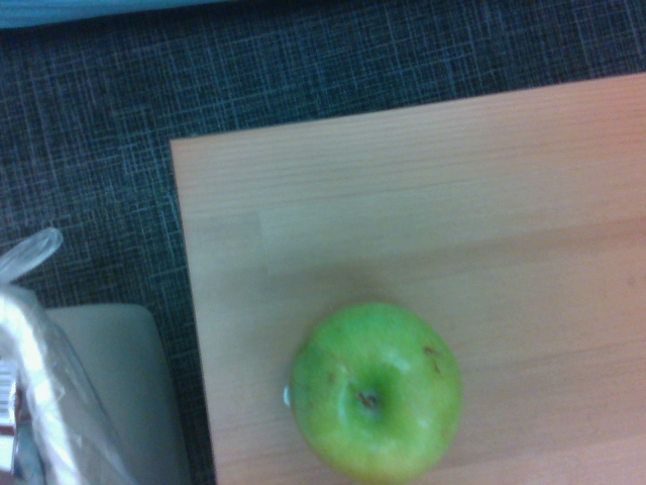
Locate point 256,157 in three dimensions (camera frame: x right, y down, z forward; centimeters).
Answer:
(-3.3, -3.9, 29.6)

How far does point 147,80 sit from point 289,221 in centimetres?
52.6

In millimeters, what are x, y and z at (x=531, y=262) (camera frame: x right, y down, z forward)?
(101, 12, 299)

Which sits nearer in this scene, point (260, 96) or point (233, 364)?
point (233, 364)

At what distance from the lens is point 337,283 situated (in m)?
0.295

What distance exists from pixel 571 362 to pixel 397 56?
537mm

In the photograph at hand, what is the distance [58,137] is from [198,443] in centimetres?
40.6

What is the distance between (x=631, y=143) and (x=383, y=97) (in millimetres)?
473

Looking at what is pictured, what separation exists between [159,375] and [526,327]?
0.494 m

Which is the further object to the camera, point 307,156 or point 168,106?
point 168,106

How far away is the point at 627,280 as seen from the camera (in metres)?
0.300

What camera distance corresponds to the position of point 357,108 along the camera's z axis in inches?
29.53

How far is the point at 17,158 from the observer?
0.741 m

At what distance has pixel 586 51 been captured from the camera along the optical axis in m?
0.761

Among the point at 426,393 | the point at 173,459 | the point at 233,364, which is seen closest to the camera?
the point at 426,393

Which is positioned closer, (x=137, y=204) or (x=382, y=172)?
(x=382, y=172)

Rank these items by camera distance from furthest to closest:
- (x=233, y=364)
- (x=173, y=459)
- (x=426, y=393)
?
(x=173, y=459)
(x=233, y=364)
(x=426, y=393)

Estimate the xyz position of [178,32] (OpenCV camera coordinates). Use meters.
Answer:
(-0.178, -0.248, 0.750)

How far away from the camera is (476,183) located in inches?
11.77

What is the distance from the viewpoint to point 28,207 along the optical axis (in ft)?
2.427

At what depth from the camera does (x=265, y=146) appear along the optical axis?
296 millimetres

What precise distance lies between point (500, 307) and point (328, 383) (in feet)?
0.341

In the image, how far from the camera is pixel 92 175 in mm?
742
